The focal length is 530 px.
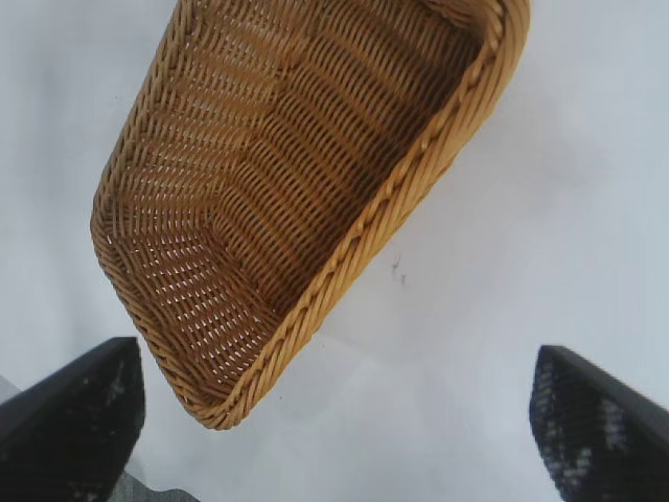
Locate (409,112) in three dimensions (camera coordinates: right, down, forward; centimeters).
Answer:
(4.1, -7.6, 30.2)

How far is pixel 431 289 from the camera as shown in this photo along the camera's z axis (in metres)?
0.309

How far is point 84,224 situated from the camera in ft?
1.731

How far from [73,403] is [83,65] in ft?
1.609

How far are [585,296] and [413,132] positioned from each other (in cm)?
12.5

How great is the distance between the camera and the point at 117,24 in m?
0.462

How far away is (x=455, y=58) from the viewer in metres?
0.283

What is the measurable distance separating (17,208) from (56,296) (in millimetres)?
118

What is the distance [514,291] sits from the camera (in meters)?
0.280

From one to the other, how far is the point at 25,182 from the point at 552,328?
1.840 feet

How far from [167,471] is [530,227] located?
1.315ft

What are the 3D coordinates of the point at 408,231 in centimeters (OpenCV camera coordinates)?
(4.2, -0.9, 31.4)

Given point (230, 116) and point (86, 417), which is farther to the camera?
point (230, 116)

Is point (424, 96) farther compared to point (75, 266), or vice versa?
point (75, 266)

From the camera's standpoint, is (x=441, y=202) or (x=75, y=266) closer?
(x=441, y=202)

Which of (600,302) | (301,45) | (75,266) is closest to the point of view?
(600,302)

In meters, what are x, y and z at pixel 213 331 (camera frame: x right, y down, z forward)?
(-0.079, 0.054, 0.341)

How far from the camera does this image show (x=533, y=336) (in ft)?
0.907

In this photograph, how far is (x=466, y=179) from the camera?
28.9cm

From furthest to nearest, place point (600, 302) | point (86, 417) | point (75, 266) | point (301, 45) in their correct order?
point (75, 266) → point (301, 45) → point (600, 302) → point (86, 417)

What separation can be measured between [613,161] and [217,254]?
26.3 cm

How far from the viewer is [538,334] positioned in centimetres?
27.5

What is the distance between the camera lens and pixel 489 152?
28.1cm
